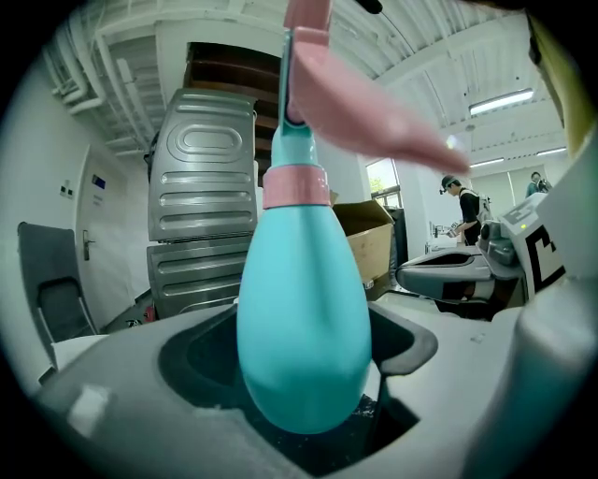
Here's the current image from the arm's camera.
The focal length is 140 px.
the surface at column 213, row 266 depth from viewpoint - 51.7 cm.
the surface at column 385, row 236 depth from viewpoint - 67.0 cm.
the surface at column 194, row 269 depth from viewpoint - 47.5 cm.
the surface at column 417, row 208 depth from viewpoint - 129.0 cm.
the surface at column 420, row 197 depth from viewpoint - 124.4 cm.
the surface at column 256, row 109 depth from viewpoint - 117.1 cm.
